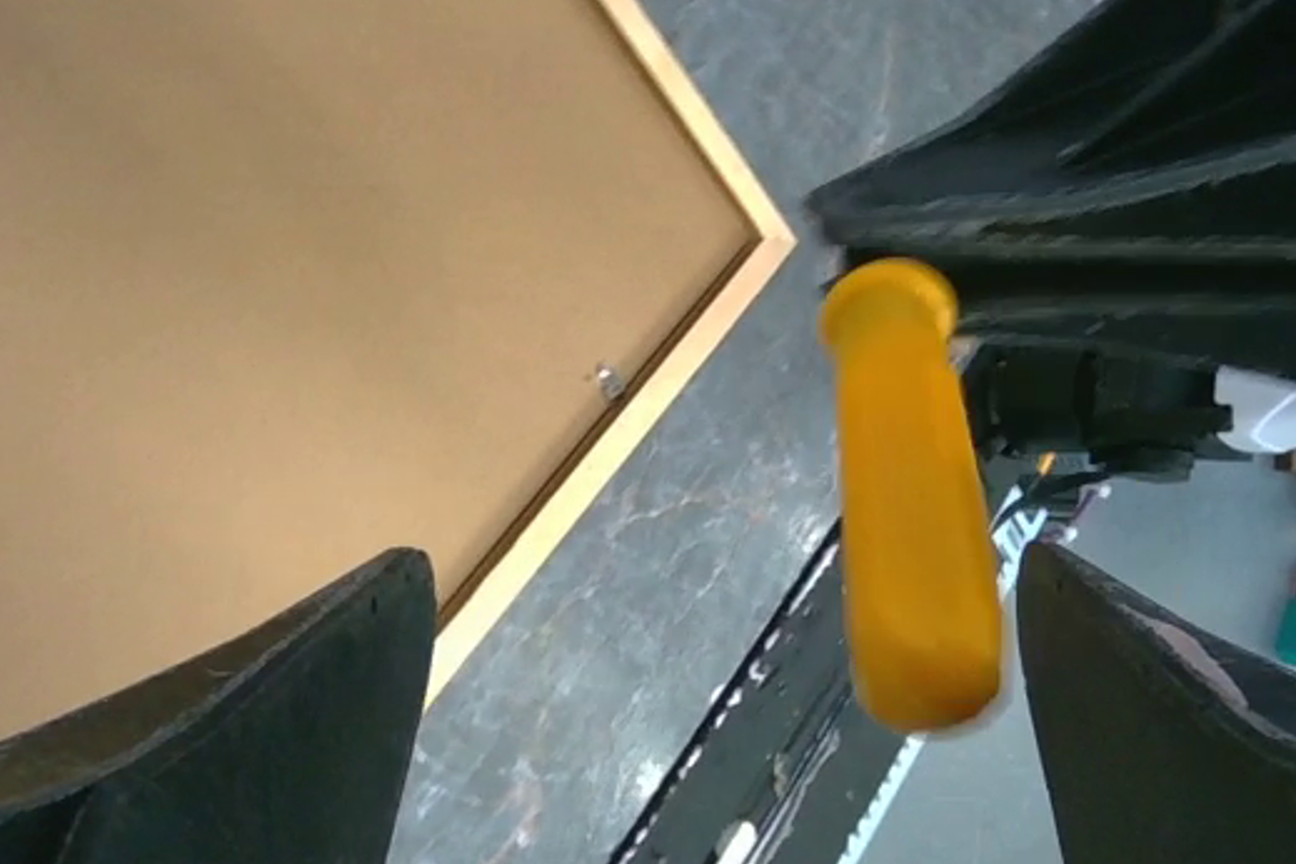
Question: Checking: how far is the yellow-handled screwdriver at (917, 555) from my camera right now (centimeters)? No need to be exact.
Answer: ~11 cm

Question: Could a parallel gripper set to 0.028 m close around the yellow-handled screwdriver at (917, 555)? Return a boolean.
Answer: True

